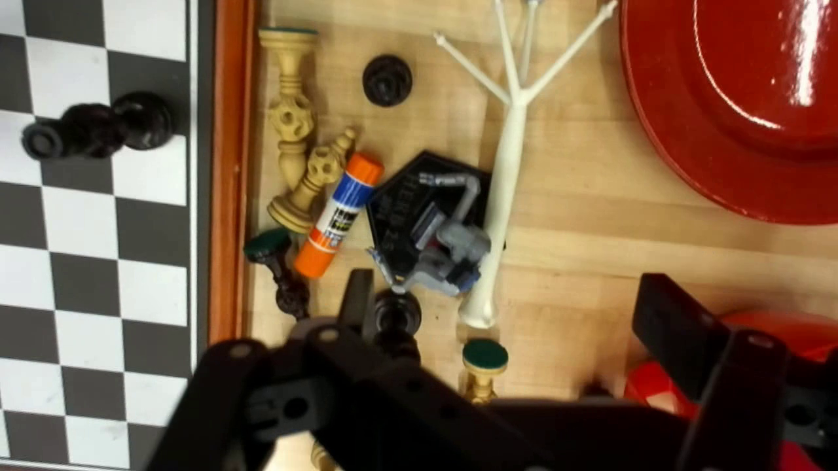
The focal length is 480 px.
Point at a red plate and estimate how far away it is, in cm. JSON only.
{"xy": [720, 144], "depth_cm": 27.5}
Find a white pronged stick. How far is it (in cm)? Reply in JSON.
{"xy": [505, 190], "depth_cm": 26.2}
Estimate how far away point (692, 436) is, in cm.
7.6
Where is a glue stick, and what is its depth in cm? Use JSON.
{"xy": [338, 216], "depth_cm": 27.6}
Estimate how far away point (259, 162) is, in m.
0.285
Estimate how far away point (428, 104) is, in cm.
27.7
